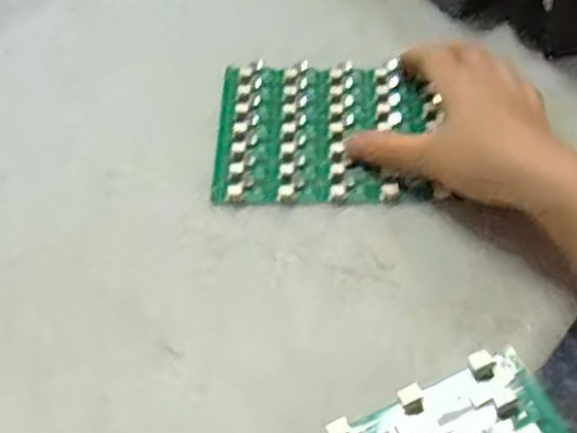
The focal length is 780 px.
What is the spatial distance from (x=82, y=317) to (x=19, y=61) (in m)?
0.22

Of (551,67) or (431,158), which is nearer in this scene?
(431,158)

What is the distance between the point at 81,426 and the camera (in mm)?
387

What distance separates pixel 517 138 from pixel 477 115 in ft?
0.11

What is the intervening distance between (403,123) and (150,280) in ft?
0.60

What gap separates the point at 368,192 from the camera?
0.46 meters

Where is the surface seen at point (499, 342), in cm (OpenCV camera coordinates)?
(10.5, 6.3, 38.7)

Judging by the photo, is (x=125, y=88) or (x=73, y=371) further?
(x=125, y=88)

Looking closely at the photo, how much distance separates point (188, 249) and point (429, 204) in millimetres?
139

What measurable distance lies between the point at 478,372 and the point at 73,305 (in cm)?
23.0

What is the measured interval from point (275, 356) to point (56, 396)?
4.35 inches

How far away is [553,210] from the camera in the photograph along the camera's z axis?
0.38 meters

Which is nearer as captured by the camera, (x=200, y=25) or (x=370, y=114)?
(x=370, y=114)

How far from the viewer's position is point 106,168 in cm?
48.6

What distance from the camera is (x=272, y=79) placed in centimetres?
51.1

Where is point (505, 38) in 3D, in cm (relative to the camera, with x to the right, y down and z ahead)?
(15.0, -12.3, 53.4)

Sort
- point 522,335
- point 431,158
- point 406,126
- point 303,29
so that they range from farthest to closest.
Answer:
point 303,29 > point 406,126 > point 431,158 > point 522,335

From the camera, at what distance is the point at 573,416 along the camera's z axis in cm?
75.4

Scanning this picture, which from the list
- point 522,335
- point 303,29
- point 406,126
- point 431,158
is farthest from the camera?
point 303,29

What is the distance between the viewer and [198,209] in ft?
1.51

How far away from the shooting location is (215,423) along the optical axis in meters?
0.38

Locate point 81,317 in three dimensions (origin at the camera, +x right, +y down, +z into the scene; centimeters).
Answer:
(-11.0, 5.4, 42.3)

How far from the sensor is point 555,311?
39.6 centimetres
